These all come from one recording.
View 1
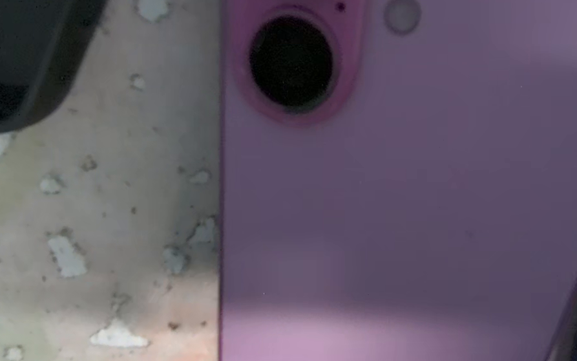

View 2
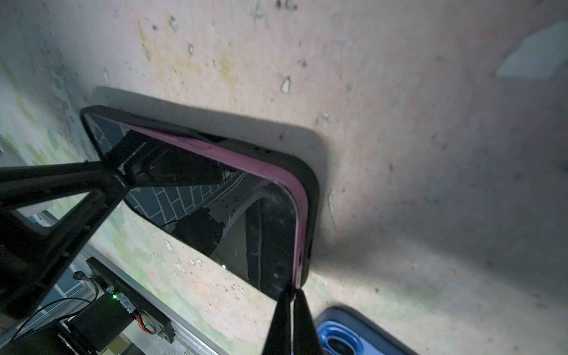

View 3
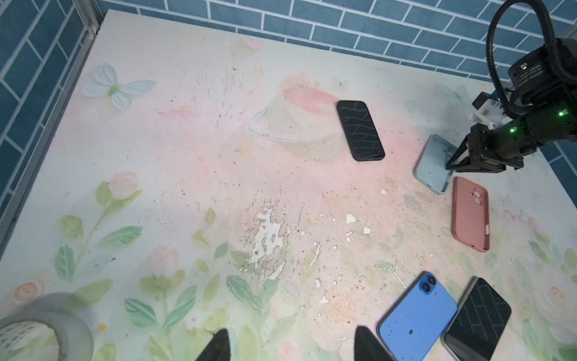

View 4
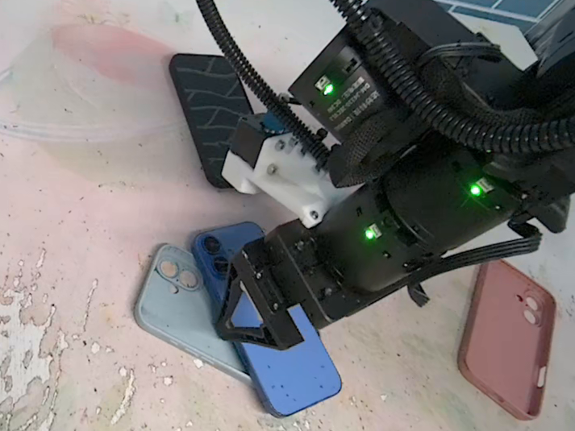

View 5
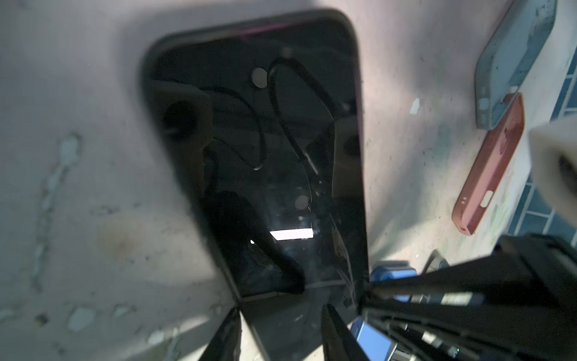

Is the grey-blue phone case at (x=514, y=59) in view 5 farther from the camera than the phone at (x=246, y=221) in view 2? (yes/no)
yes
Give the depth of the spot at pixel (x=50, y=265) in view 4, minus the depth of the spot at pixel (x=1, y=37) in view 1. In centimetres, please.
28.7
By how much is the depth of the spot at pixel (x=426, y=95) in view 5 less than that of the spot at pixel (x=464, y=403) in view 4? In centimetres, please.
39.7
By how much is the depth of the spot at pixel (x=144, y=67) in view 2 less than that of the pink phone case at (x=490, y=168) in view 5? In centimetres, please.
15.0
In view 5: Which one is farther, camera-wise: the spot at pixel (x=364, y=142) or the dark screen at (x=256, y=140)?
spot at pixel (x=364, y=142)
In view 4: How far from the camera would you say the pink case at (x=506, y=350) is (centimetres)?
59.5
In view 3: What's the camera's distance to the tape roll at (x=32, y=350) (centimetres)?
24.3
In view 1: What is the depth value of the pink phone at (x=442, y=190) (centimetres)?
7.6
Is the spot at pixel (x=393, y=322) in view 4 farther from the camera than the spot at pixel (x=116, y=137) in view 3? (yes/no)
yes
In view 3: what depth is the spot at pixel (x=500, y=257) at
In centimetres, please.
43.5
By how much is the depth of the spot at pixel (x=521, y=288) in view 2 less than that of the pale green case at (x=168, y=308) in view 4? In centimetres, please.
34.7
